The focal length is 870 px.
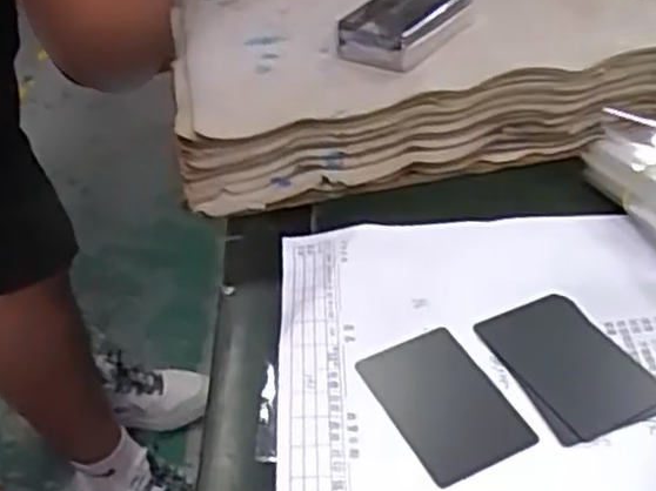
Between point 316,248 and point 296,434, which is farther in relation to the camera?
point 316,248

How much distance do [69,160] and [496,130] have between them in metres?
1.655

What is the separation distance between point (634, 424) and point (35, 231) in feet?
2.360

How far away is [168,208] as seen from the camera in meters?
2.032

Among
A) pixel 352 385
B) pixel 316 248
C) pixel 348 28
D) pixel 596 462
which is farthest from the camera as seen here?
pixel 348 28

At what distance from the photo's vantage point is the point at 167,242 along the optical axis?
1865 millimetres

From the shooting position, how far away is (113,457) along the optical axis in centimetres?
122.0

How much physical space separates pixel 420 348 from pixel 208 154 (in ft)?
0.570

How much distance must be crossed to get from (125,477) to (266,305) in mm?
818

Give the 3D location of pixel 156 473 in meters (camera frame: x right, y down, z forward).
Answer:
(-0.239, 0.319, 1.226)

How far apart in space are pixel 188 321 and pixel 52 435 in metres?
0.470

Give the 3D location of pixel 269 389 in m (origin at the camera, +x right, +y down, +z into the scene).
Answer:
(-0.029, 0.072, 0.439)

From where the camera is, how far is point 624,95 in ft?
1.810

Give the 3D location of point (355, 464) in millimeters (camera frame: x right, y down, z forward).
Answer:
(13, 99, 395)

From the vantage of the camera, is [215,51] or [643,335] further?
[215,51]

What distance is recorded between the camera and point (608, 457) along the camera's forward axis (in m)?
0.386

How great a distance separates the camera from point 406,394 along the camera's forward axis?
16.68 inches

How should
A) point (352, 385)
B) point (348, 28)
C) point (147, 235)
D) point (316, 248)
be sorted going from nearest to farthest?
point (352, 385) < point (316, 248) < point (348, 28) < point (147, 235)

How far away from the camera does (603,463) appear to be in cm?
38.4

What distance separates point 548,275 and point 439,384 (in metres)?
0.101

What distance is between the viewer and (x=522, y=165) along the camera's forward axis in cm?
57.1

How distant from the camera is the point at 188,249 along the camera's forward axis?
1832 millimetres

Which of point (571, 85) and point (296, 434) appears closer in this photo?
point (296, 434)
